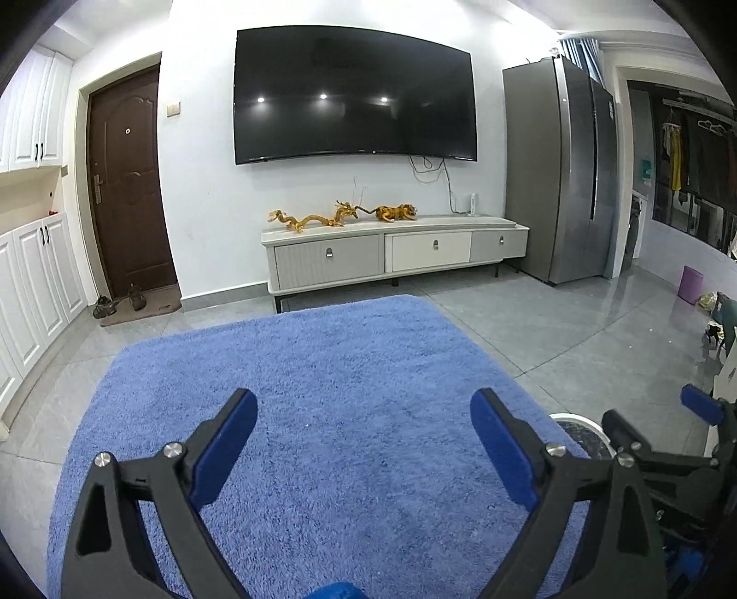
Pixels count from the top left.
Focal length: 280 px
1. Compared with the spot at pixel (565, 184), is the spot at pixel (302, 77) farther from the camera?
no
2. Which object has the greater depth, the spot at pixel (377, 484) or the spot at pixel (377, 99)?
Of the spot at pixel (377, 484) and the spot at pixel (377, 99), the camera is farther from the spot at pixel (377, 99).
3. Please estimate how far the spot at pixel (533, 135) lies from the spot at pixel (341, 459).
The vector from the spot at pixel (533, 135) to the spot at pixel (341, 459) has a length of 2.287 m.
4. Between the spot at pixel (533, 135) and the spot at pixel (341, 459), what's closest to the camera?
Of the spot at pixel (341, 459) and the spot at pixel (533, 135), the one nearer the lens is the spot at pixel (341, 459).
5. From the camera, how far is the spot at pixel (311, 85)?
Relative to the camera, the spot at pixel (311, 85) sits at a depth of 1.174 m.
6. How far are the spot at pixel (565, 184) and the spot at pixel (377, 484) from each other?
In the real scene, the spot at pixel (565, 184) and the spot at pixel (377, 484) are separated by 2.059 m, point to point.
